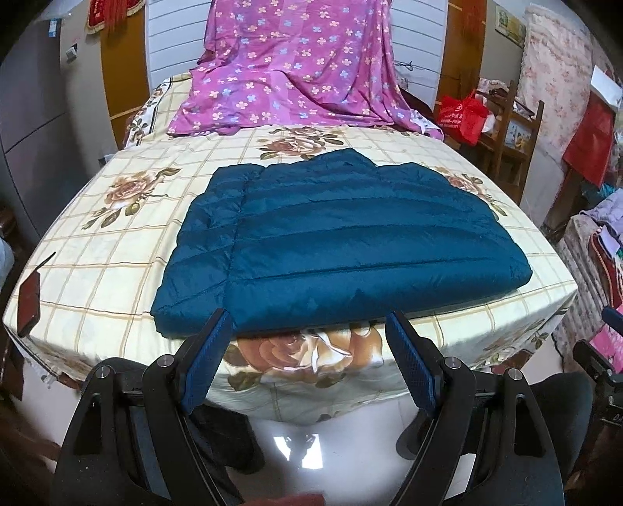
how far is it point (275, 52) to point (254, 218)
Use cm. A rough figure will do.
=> My estimate is 109 cm.
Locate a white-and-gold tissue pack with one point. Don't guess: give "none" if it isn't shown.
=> none
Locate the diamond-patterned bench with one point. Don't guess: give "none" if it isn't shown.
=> none
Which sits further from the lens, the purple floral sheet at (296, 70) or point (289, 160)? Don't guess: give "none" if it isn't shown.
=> The more distant is the purple floral sheet at (296, 70).
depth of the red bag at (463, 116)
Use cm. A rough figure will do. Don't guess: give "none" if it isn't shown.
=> Estimated at 99 cm.
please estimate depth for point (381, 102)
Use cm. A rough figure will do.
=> Depth: 100 cm.
